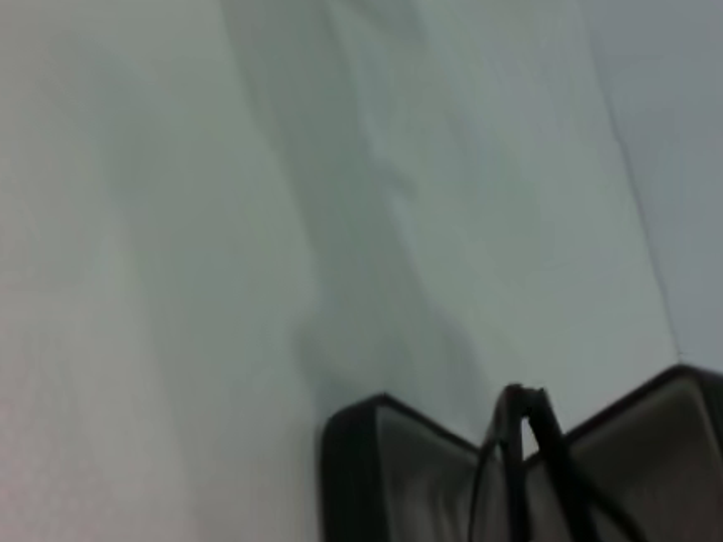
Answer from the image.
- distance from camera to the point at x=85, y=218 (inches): 8.1
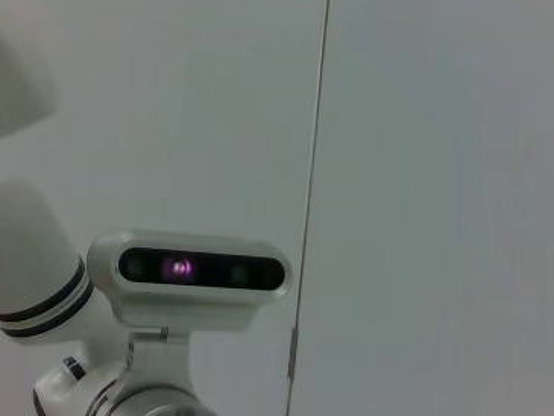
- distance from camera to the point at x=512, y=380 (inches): 31.5
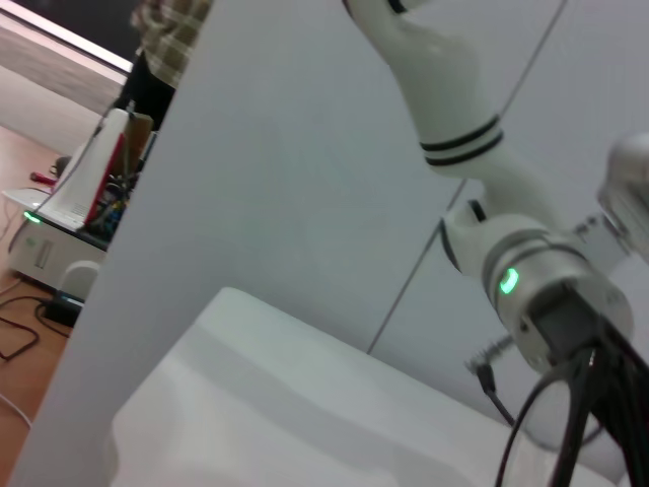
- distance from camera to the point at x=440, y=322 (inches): 32.5
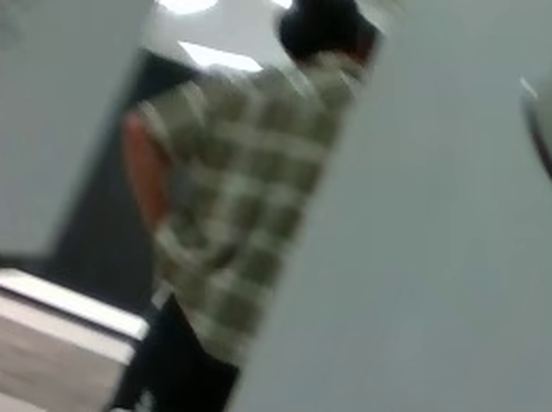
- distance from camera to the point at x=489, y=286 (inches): 31.9
